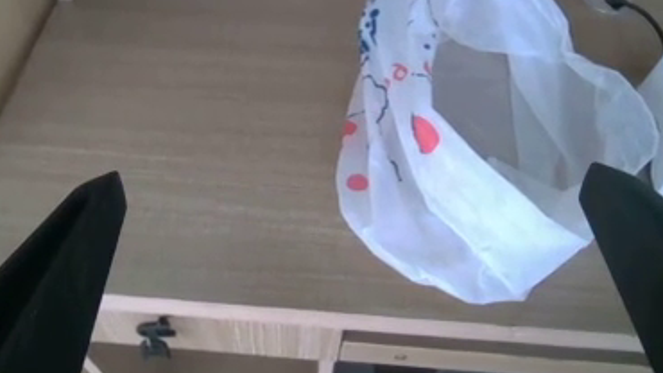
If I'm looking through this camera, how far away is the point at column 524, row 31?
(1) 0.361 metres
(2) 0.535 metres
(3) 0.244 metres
2
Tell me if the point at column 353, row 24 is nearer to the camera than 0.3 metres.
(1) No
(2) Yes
1
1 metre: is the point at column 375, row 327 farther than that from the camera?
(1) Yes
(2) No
2
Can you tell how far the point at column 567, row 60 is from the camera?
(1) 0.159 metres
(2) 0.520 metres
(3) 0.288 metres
2
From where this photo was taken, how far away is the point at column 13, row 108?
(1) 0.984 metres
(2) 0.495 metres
2
